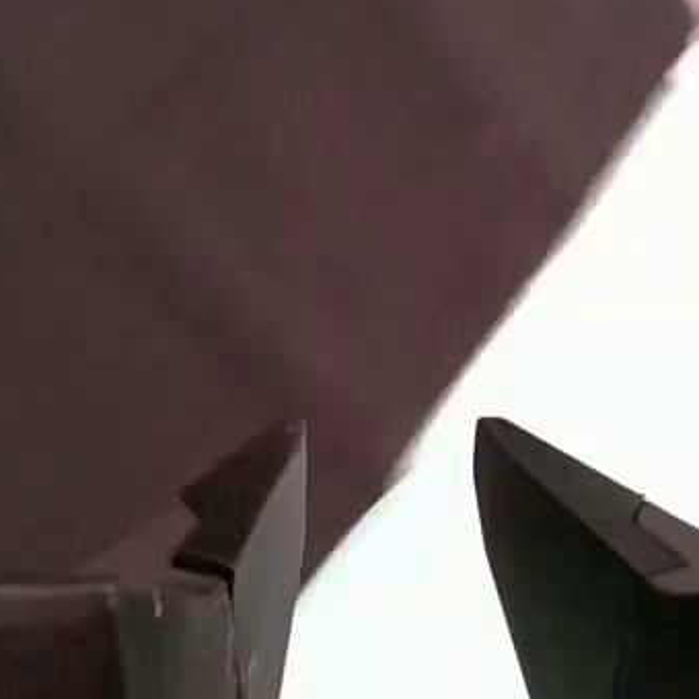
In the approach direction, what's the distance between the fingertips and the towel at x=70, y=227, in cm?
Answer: Around 6.1 centimetres
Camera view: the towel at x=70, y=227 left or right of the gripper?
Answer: Left
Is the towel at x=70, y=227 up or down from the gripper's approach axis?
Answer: Up
